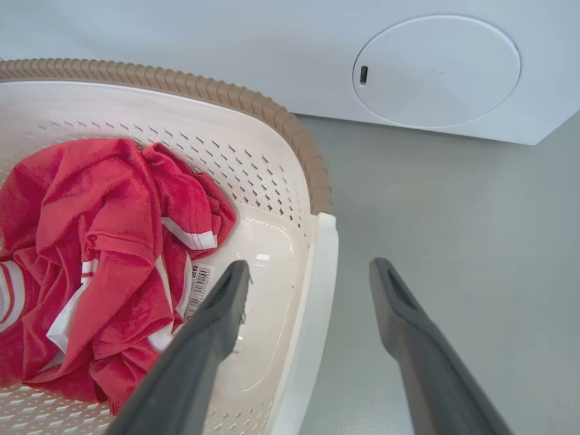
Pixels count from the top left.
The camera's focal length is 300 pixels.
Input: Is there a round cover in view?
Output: yes
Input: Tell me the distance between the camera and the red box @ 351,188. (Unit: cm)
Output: I can't find the red box in this picture.
